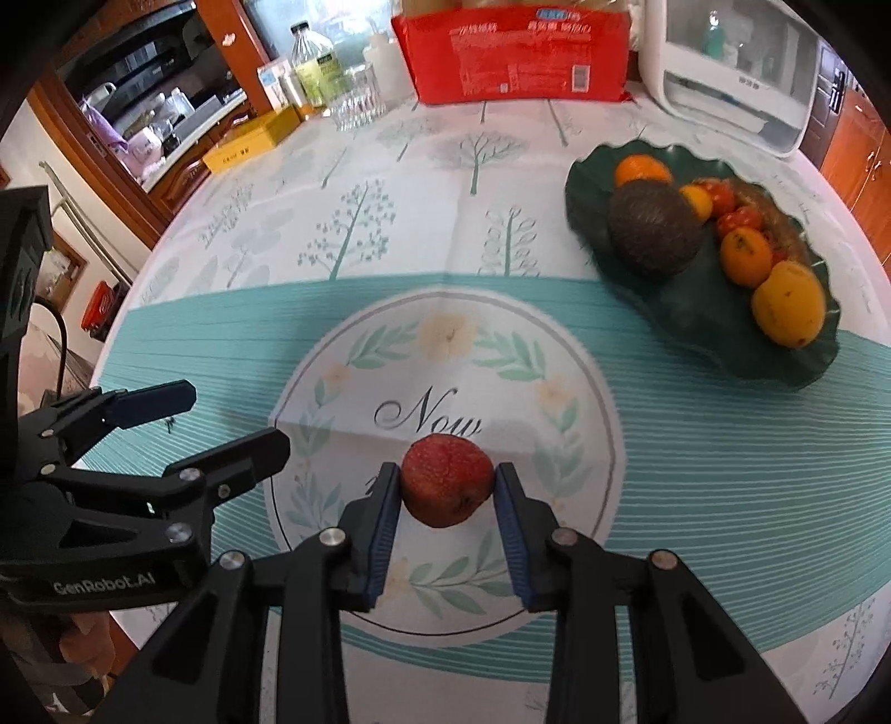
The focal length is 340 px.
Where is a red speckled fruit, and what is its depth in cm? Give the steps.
Location: (446, 473)
Edge pixels: (401, 480), (494, 480)
Size in the image = 494 - 401 = 93 px
Physical size: about 3.1 cm
Depth = focal length * physical size / size in the image = 340 * 3.1 / 93 = 11.3 cm
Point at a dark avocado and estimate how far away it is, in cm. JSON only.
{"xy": [657, 235], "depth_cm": 14.1}
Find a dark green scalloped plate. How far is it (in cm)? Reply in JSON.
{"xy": [703, 312], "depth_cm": 16.3}
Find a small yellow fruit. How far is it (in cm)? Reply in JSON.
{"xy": [697, 197], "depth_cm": 16.6}
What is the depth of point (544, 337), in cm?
18.5
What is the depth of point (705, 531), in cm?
12.5
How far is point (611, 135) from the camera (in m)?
0.261
